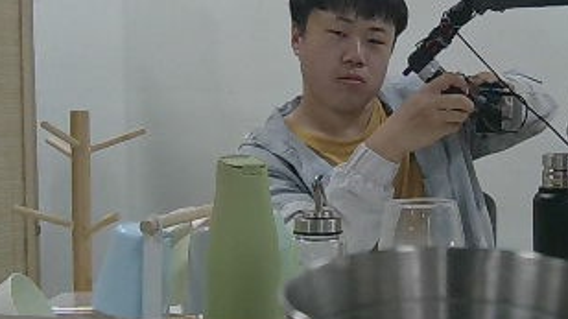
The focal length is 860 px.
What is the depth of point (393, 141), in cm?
125.5
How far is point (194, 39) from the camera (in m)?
2.70
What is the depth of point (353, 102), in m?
1.48
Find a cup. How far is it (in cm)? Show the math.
Position in the image: (415, 224)
Edge pixels: (381, 224), (459, 222)
Span in the image = √((459 - 381)² + (224 - 222)²) = 78 px
True span ≈ 6.6 cm
Distance = focal length · true span / span in the image = 860 · 6.6 / 78 = 72.8 cm
